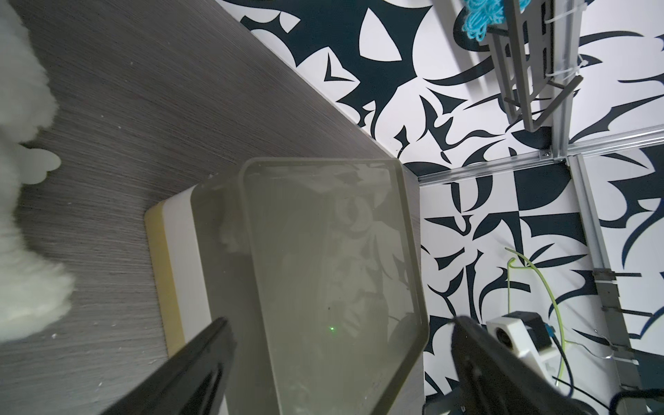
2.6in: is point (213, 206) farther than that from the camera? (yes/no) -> Yes.
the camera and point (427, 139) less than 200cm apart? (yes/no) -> Yes.
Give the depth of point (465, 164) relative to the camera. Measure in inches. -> About 33.3in.
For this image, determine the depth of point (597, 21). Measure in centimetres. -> About 36.4cm.
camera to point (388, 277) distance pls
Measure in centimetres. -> About 22.9cm.
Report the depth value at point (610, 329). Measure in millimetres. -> About 543mm.
